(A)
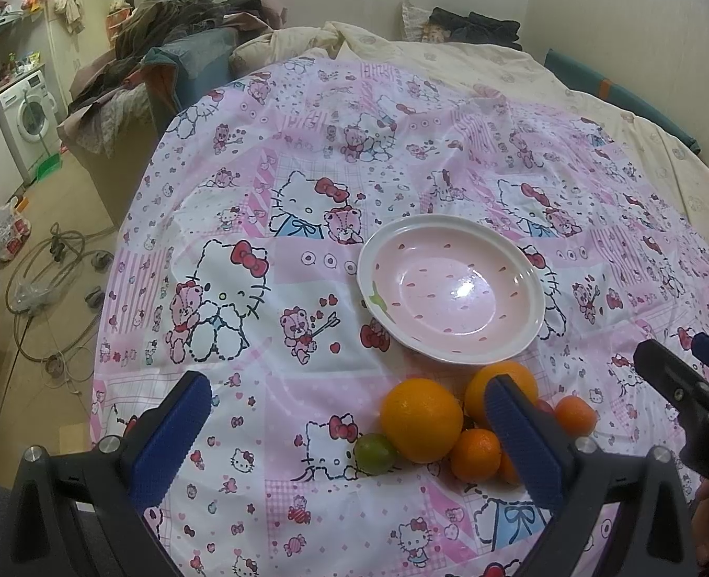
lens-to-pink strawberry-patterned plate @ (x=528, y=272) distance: 32.4 cm
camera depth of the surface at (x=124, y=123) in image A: 52.1 cm
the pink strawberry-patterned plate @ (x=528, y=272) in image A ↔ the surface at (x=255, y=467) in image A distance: 32.7 cm
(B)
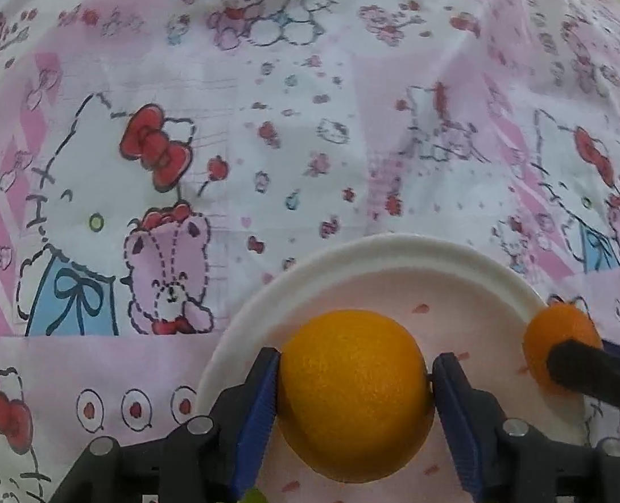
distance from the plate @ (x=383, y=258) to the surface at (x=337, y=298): 2.8 cm
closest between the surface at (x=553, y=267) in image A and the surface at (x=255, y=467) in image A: The surface at (x=255, y=467) in image A
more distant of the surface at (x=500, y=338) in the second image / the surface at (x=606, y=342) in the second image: The surface at (x=500, y=338) in the second image
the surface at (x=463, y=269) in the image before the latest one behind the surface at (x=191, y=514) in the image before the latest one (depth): 19.2 cm
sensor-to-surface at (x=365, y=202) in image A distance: 38.9 cm
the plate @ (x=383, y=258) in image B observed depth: 16.2 cm
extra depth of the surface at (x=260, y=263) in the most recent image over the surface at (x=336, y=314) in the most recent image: 4.0 cm
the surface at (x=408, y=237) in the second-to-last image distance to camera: 36.5 cm
